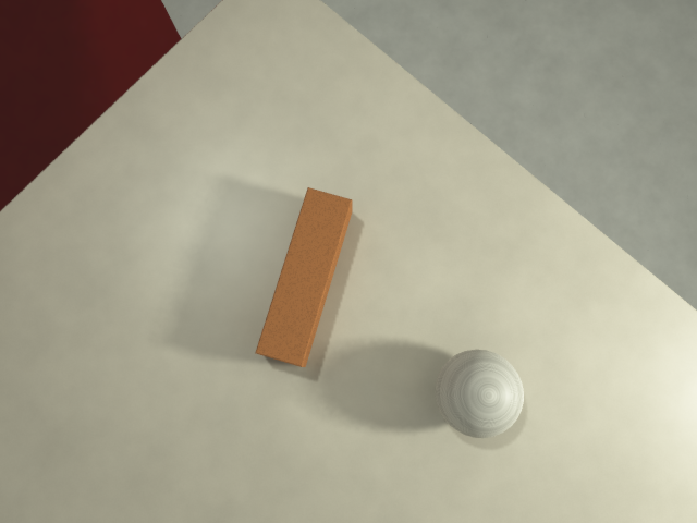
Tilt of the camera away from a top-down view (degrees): 10
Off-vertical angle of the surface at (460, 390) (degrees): 53
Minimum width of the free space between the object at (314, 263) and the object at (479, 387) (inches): 3.5
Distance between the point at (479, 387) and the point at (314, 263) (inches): 5.2
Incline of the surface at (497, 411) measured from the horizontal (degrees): 23
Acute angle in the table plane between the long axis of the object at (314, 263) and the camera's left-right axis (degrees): 74
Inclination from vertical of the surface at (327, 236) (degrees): 90
